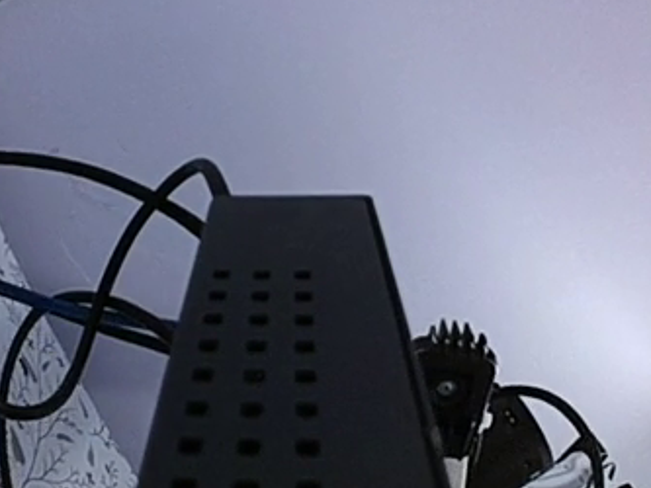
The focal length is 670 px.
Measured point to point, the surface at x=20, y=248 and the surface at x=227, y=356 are 711 millimeters apart.
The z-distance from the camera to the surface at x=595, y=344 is 853 millimeters.
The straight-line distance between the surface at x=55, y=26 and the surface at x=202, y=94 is 192 millimeters.
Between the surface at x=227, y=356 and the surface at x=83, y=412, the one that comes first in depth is the surface at x=227, y=356.
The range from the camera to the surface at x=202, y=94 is 730 millimeters.
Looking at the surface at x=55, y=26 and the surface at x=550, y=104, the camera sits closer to the surface at x=55, y=26.
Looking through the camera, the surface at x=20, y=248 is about 707 millimeters away.
